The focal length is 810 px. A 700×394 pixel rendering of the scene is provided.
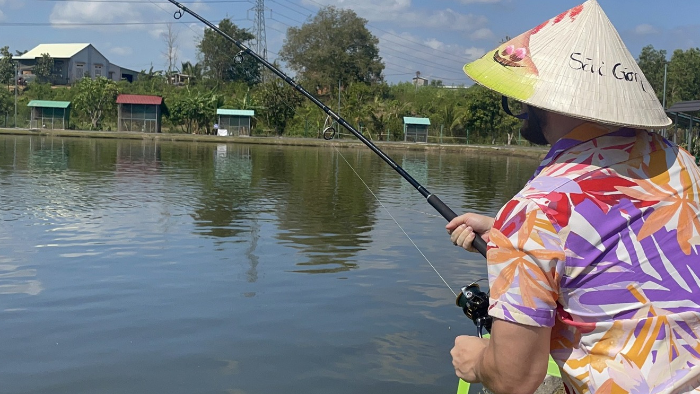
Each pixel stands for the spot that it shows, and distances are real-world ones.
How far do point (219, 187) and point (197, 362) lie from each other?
17.1 metres

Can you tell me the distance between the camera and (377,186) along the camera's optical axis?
27354 millimetres

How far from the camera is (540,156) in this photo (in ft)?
157

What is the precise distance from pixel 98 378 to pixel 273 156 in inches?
1511

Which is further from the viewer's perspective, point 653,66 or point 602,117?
point 653,66

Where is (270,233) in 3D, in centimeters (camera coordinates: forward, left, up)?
(1546, 149, -69)

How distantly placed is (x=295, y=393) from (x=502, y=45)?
5167 mm

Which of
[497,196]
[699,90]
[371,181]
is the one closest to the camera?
[497,196]

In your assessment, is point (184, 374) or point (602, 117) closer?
point (602, 117)

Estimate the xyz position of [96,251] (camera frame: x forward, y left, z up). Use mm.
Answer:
(13167, 4015, -856)

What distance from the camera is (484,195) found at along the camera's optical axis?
25.0 meters

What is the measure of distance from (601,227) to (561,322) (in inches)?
9.8

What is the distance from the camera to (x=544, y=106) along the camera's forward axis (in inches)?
77.3

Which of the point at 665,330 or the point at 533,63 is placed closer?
the point at 665,330

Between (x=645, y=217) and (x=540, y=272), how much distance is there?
276mm

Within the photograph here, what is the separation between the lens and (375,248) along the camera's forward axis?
1434 centimetres

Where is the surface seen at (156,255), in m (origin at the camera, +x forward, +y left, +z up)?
(12.86, 3.01, -0.91)

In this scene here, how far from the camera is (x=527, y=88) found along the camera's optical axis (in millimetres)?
2051

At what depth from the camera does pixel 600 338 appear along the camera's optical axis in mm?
1821

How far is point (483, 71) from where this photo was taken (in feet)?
7.32

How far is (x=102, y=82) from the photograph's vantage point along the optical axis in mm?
75592

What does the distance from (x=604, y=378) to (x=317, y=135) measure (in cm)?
6807

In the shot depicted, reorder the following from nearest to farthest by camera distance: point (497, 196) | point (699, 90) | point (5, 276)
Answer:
point (5, 276) < point (497, 196) < point (699, 90)
